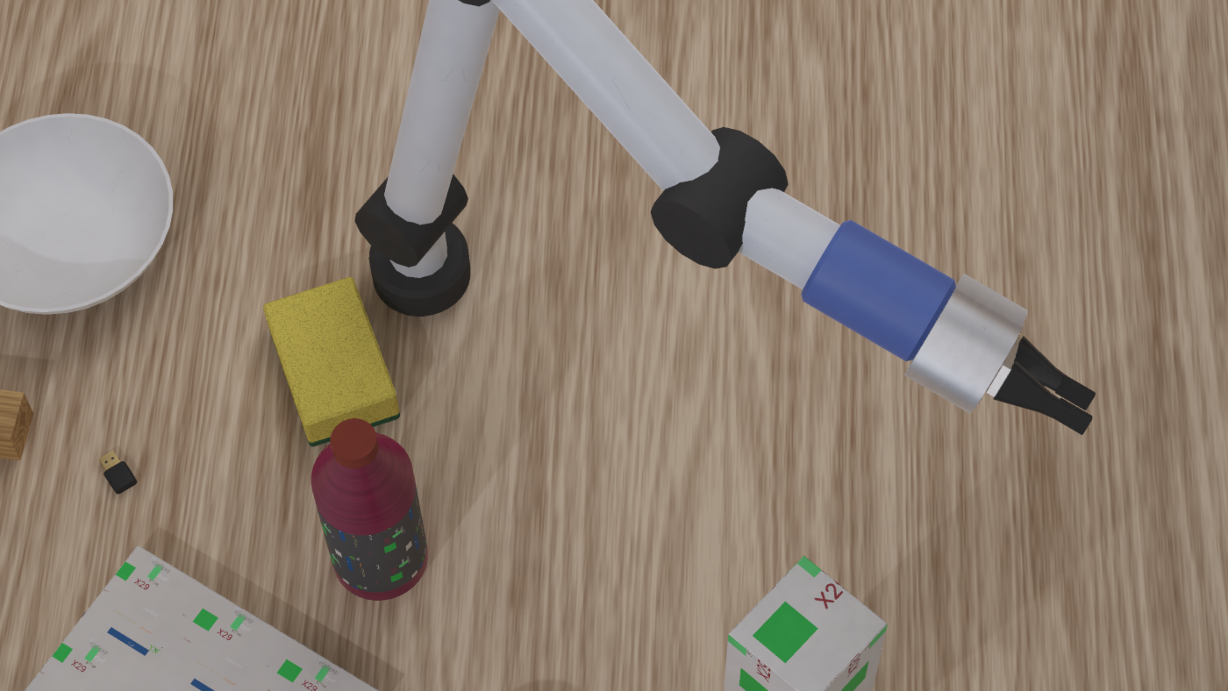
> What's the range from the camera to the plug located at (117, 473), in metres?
1.79m
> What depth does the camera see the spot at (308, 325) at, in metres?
1.82m
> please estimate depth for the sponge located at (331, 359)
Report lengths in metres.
1.80m
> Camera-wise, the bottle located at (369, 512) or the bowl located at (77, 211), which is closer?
the bottle
